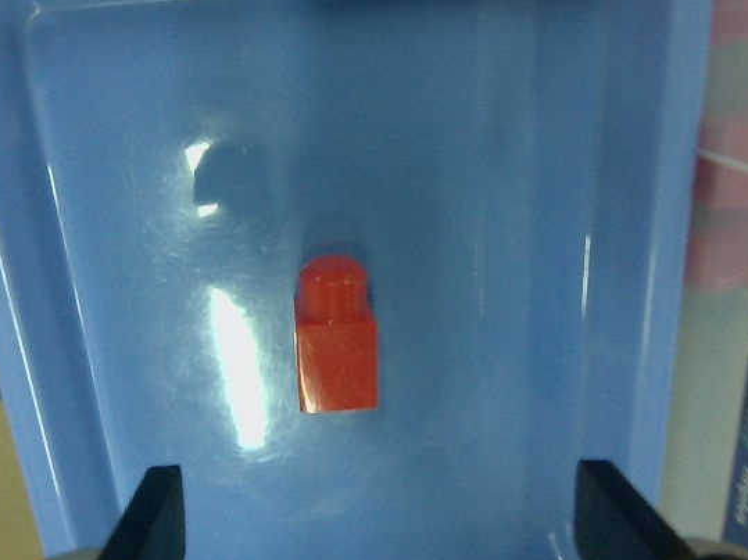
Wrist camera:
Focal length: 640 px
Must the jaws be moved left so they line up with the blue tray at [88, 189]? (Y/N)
Y
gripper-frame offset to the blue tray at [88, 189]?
left by 10.4cm, up by 6.9cm, forward by 9.3cm
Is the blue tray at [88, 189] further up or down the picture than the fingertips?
up
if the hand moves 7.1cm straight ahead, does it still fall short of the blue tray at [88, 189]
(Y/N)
Y
